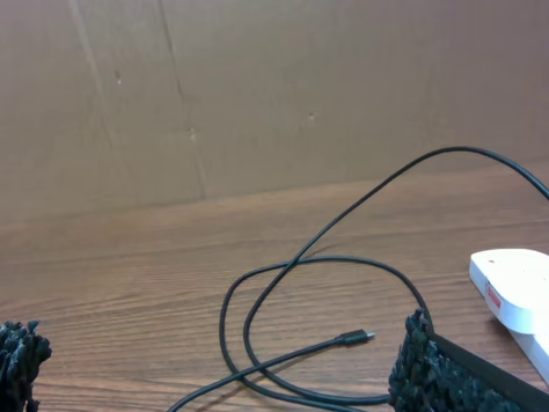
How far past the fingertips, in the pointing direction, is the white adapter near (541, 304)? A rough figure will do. Approximately 13 centimetres
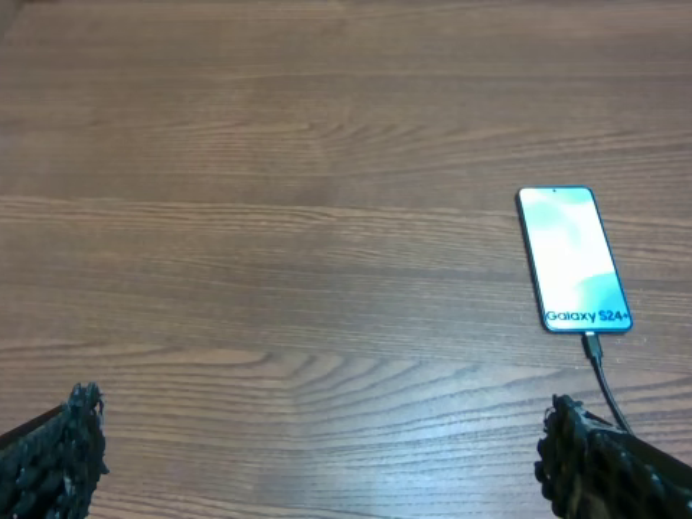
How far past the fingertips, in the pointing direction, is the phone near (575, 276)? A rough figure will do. Approximately 31 centimetres
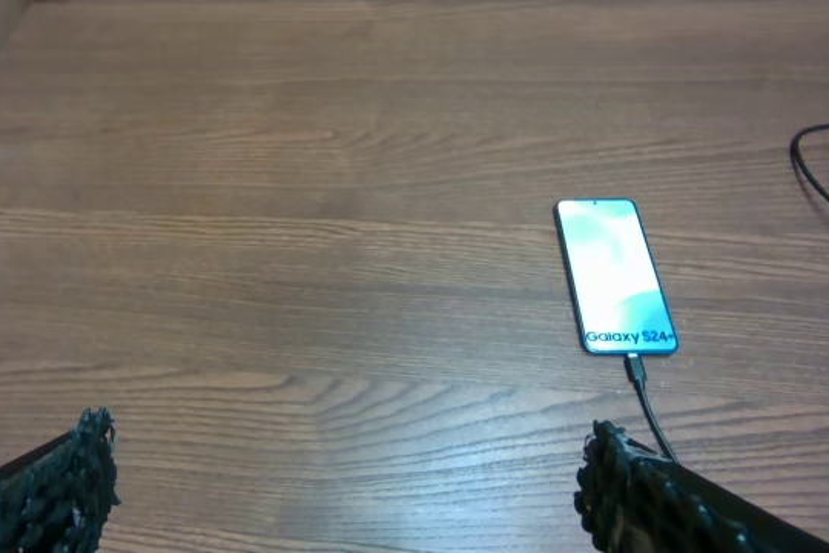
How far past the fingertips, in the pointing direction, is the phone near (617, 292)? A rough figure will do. Approximately 31 centimetres
